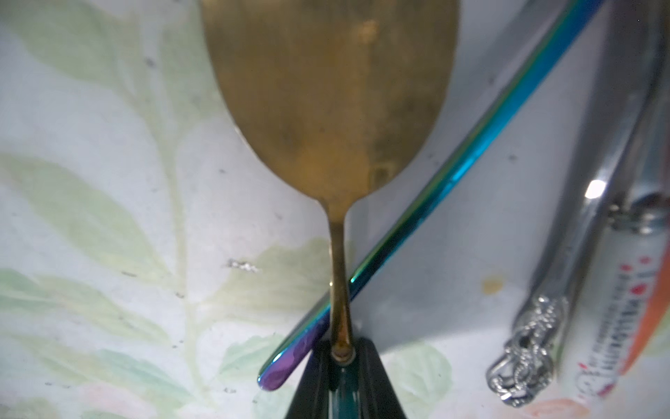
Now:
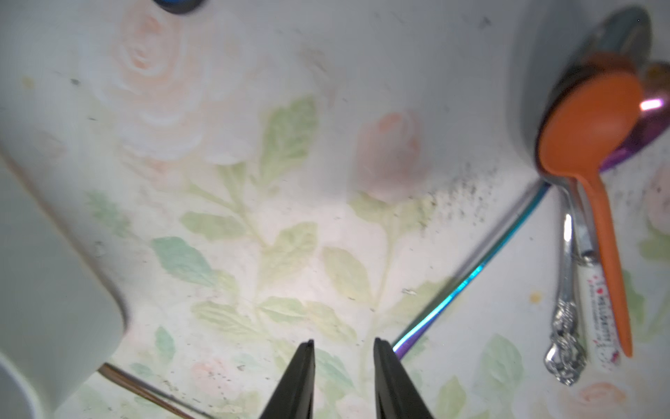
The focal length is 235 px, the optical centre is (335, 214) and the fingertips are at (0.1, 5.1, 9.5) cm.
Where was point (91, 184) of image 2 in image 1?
out of view
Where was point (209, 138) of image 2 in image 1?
out of view
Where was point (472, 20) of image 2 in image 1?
out of view
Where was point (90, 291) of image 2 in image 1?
out of view
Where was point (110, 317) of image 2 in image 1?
out of view
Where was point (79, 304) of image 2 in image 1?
out of view
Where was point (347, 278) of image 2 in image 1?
[97, 232]
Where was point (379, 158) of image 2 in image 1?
out of view
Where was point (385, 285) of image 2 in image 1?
[188, 251]
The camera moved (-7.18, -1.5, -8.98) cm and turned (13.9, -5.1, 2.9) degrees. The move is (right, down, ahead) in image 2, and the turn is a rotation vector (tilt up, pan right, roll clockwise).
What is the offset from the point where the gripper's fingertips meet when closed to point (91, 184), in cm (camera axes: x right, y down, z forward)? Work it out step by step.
Same point in image 1: out of view, so can't triangulate
Estimated depth ~ 16.2 cm
Right of the camera ~ -16.9 cm
Down from the camera ~ -1.9 cm
From the fingertips = (right, down, depth) - fingertips = (-16.9, -1.9, 16.2) - (0.1, 5.1, 9.5) = (-17.0, -7.0, 6.7) cm
Between the fingers? no
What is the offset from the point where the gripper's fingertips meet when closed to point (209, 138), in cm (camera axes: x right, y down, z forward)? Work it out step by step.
Same point in image 1: out of view, so can't triangulate
Estimated depth ~ 14.5 cm
Right of the camera ~ -7.8 cm
Down from the camera ~ -4.4 cm
From the fingertips = (right, down, depth) - fingertips = (-7.8, -4.4, 14.5) - (0.1, 5.1, 9.5) = (-7.9, -9.5, 5.0) cm
Between the fingers? no
